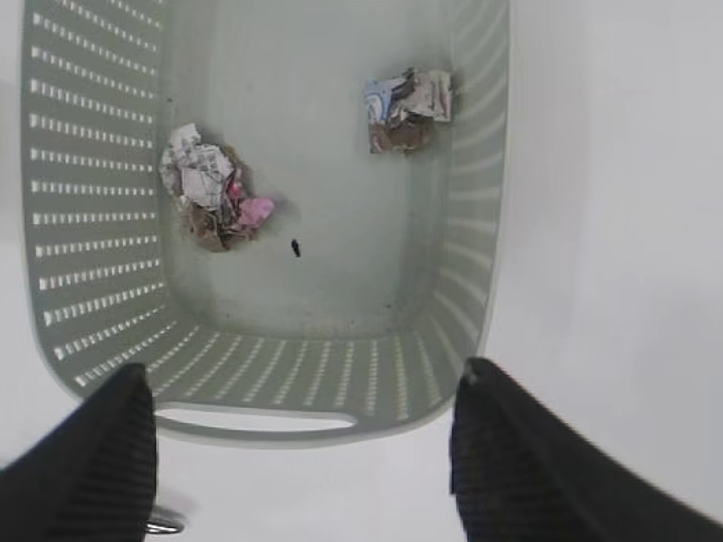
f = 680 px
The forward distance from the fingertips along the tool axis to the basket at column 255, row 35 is 0.221 m.
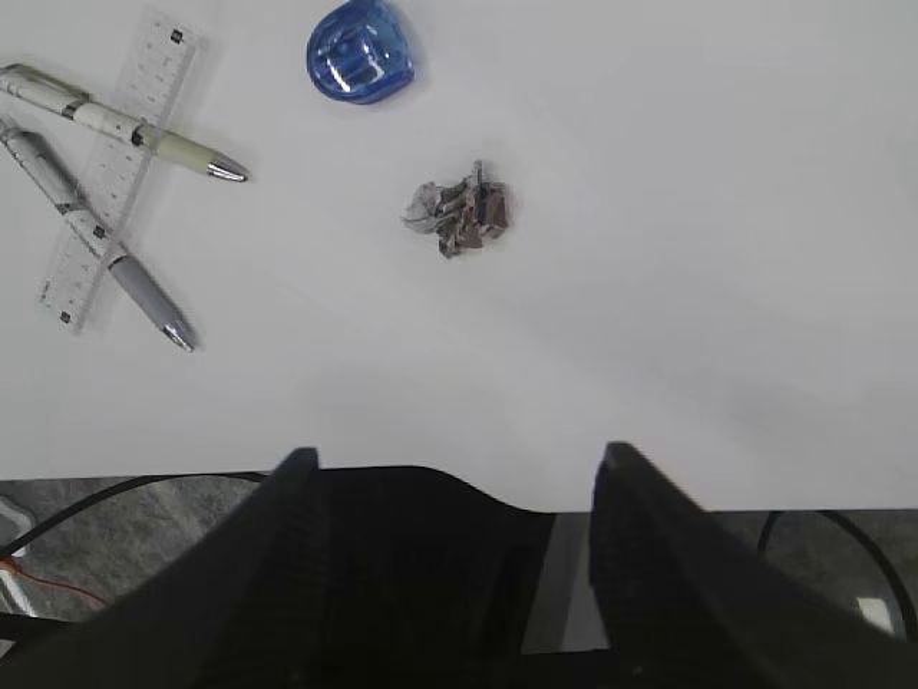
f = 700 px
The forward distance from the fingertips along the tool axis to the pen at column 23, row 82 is 0.259 m.
